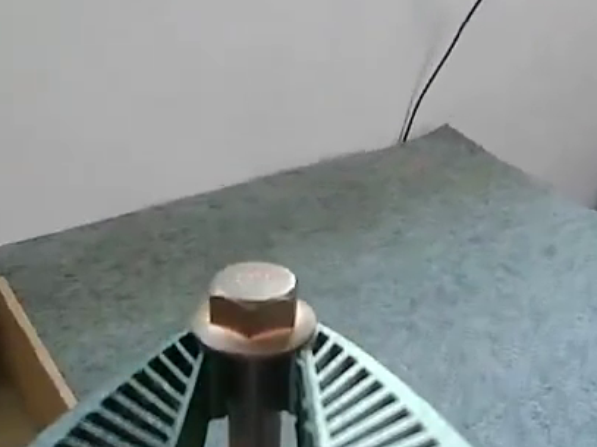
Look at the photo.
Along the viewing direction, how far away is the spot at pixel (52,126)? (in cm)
43.7 cm

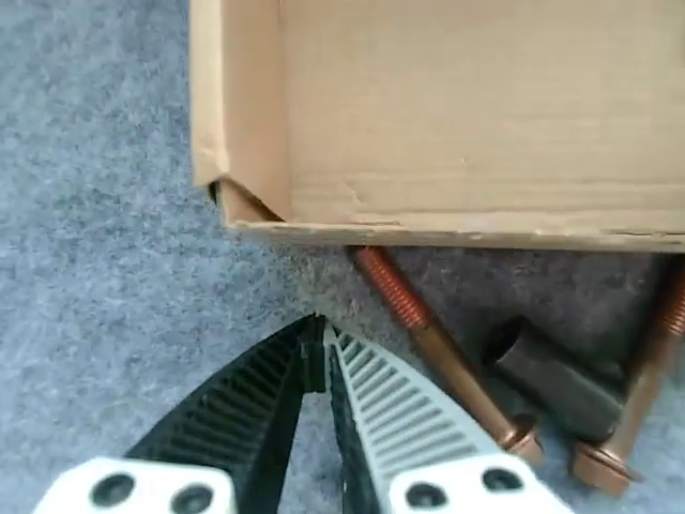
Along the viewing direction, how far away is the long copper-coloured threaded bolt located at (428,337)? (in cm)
12.9 cm

